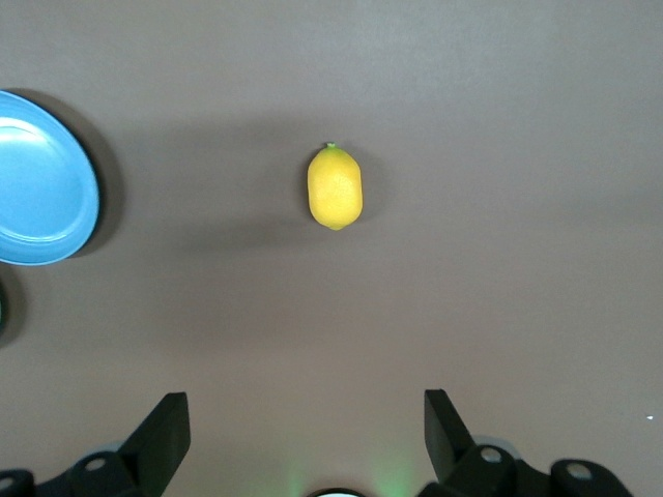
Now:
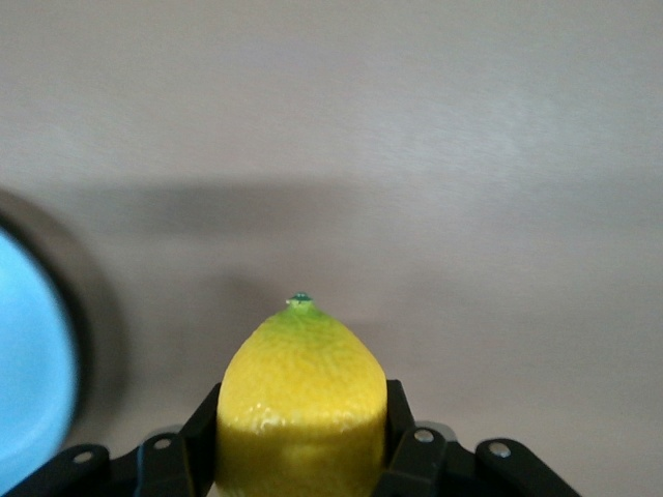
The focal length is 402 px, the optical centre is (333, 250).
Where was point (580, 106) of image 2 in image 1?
[337, 26]
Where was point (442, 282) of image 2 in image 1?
[279, 129]
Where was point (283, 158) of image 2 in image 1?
[187, 66]
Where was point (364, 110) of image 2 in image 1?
[224, 36]
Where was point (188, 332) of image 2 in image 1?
[152, 165]
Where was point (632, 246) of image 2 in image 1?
[376, 103]
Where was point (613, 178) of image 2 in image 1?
[361, 65]
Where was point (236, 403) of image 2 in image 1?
moved
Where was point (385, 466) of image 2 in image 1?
on the gripper
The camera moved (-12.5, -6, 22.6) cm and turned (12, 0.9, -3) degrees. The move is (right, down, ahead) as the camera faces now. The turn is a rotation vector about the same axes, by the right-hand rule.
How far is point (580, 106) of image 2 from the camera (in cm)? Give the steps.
Same point in image 1: (337, 26)
Lens distortion: small
With the camera's turn undone = (337, 26) rotated by (-12, -0.9, 3) degrees = (339, 126)
Disparity in x = 339 - 580 = -241 px
Pixels from centre = 339 - 333 = 6 px
Depth = (focal length * move right - pixels from centre * move ahead) / disparity = (402 * (-12.5) - 6 * 22.6) / (-241) = (-5025 - 135.6) / (-241) = -5160.6 / (-241) = 21.4 cm
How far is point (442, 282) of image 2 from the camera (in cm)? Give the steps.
Same point in image 1: (279, 129)
Lens distortion: small
With the camera's turn undone = (279, 129) rotated by (-12, -0.9, 3) degrees = (279, 214)
Disparity in x = 279 - 442 = -163 px
Pixels from centre = 279 - 333 = -54 px
Depth = (focal length * move right - pixels from centre * move ahead) / disparity = (402 * (-12.5) - (-54) * 22.6) / (-163) = (-5025 - (-1220.4)) / (-163) = -3804.6 / (-163) = 23.3 cm
